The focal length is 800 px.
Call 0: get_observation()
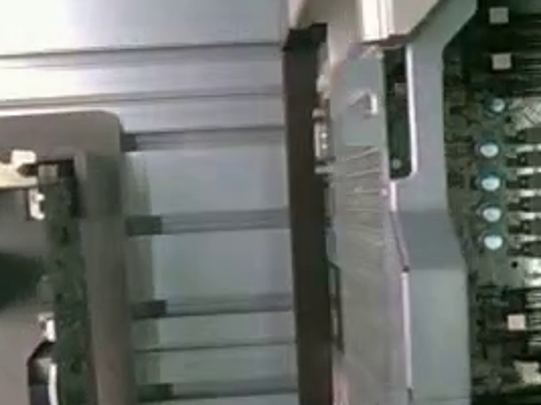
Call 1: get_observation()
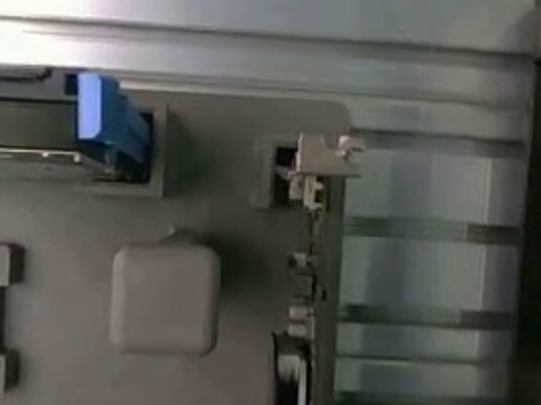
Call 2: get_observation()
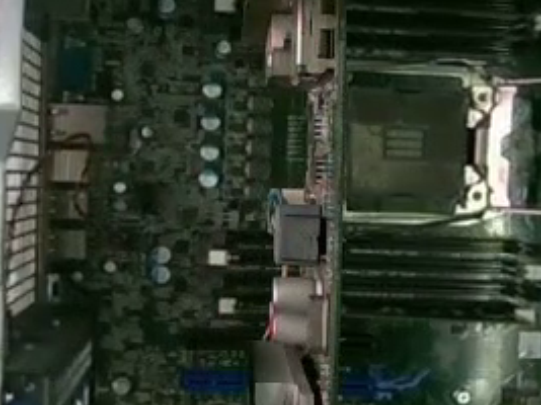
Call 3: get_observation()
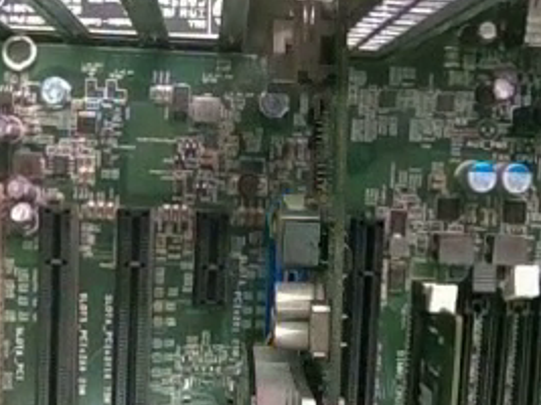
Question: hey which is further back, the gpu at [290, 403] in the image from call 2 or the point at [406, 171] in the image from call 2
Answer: the point at [406, 171] in the image from call 2

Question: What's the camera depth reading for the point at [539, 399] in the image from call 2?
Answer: 39.1 cm

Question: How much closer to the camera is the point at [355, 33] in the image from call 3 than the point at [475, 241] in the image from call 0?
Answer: 18.4 cm

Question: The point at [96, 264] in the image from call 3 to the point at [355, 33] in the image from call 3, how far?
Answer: 9.2 cm

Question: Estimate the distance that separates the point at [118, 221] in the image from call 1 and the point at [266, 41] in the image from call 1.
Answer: 10.5 cm

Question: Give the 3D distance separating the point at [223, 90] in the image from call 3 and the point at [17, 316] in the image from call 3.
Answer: 8.3 cm

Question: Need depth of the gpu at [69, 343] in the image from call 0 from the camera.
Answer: 30.5 cm

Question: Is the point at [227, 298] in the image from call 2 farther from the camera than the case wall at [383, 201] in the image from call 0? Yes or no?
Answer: yes

